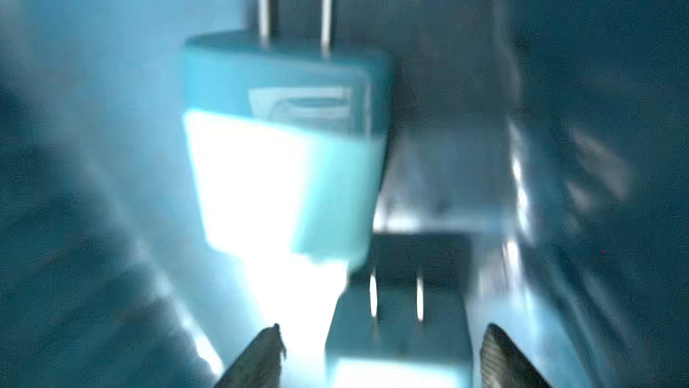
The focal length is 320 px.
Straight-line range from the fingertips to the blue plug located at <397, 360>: 0.4in.
